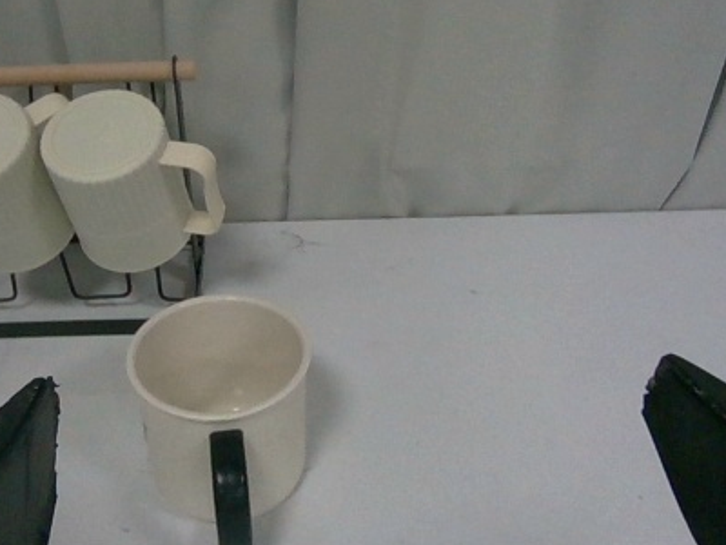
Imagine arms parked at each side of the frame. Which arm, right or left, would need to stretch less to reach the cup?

left

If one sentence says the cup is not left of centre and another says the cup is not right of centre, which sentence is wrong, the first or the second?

the first

